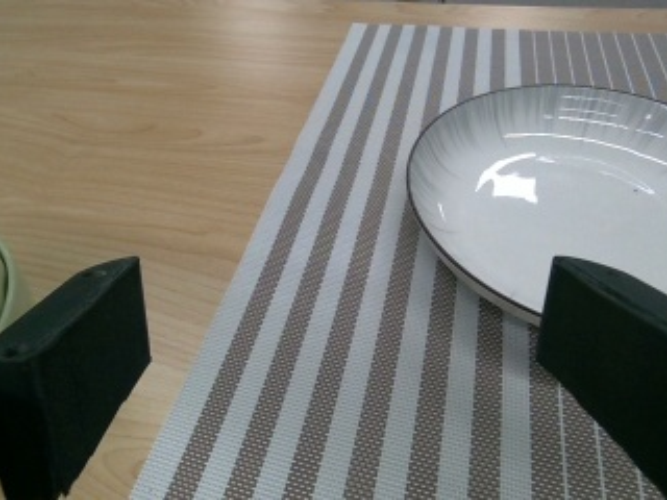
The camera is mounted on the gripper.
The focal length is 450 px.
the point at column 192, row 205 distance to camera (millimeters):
284
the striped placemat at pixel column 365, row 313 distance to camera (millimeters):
228
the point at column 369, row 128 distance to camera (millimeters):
326
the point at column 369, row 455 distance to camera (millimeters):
184
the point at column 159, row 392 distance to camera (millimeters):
205
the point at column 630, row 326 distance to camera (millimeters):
74
